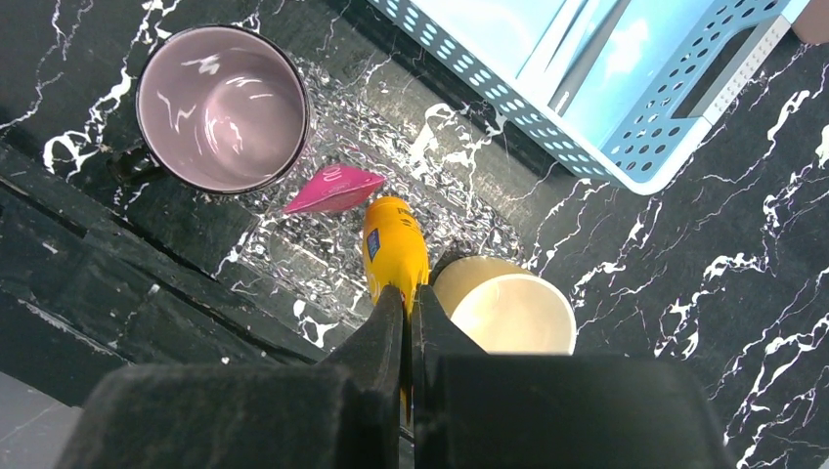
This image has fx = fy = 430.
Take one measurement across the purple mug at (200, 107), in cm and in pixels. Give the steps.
True size ≈ 9.0 cm
Endpoints: (136, 101), (312, 118)
Apparent size = √((312 − 136)² + (118 − 101)²) = 177 px
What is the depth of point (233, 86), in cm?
29.8
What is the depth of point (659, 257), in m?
0.372
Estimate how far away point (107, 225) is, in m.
0.298
